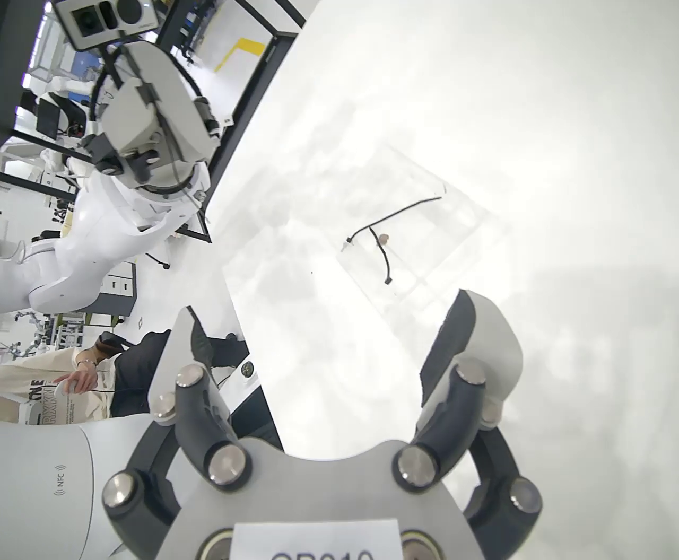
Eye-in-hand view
[INFO] the spot at (162, 291) depth estimate: 230.4 cm
[INFO] the spot at (209, 405) depth estimate: 7.2 cm
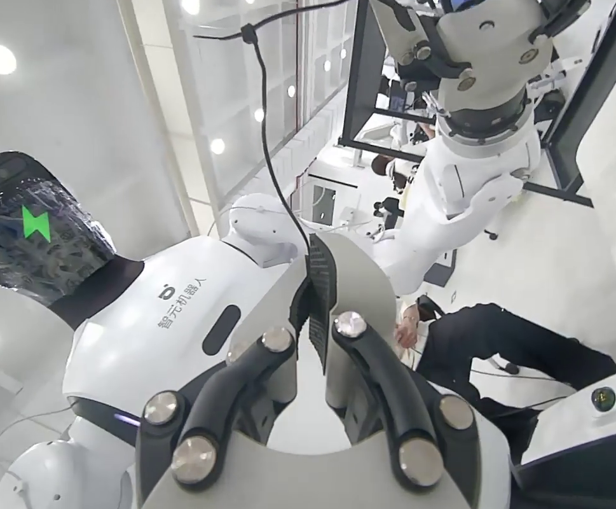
[INFO] the spot at (40, 60) depth estimate: 187.6 cm
[INFO] the spot at (362, 401) depth estimate: 7.9 cm
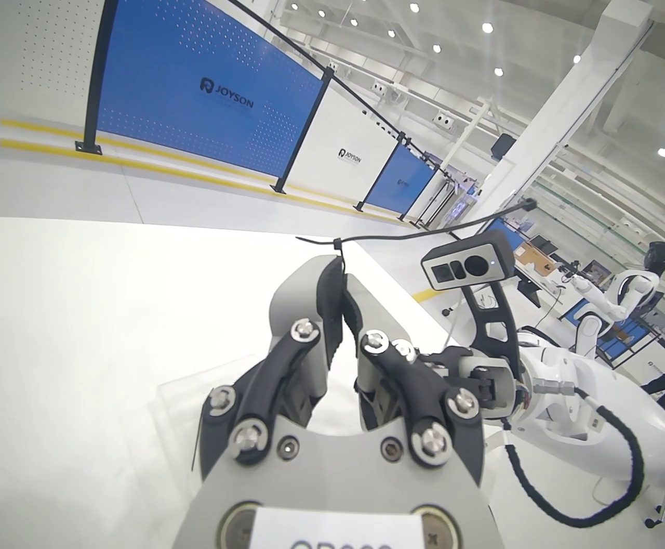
[INFO] the spot at (149, 165) depth estimate: 158.3 cm
[INFO] the spot at (517, 52) depth estimate: 360.5 cm
